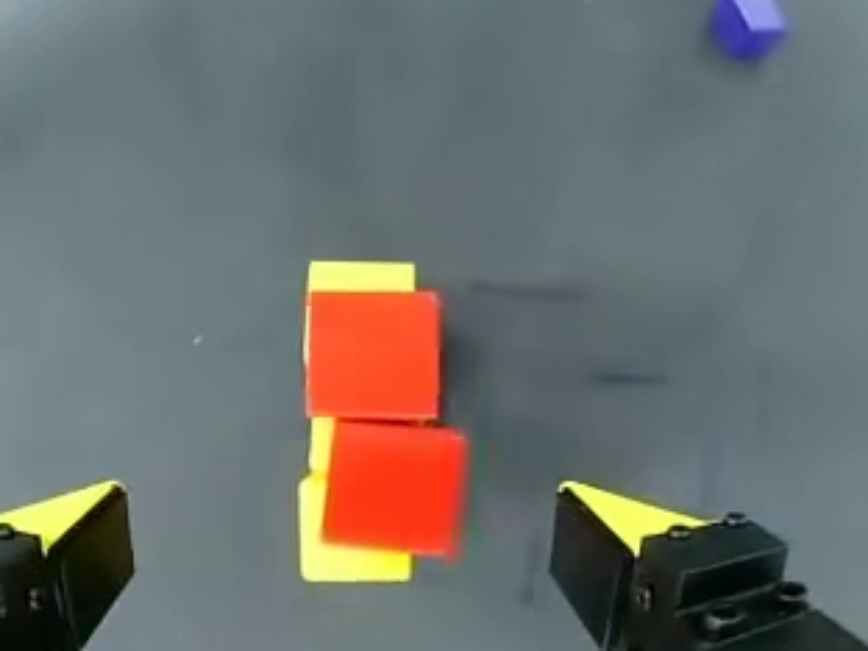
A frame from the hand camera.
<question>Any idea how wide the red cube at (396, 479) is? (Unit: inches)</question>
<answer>1.2 in.</answer>
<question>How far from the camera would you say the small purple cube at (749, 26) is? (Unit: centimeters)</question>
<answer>24.5 cm.</answer>
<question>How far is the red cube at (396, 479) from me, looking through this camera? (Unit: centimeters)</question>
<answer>12.8 cm.</answer>
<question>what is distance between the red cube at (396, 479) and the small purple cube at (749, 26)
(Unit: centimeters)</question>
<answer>29.7 cm.</answer>
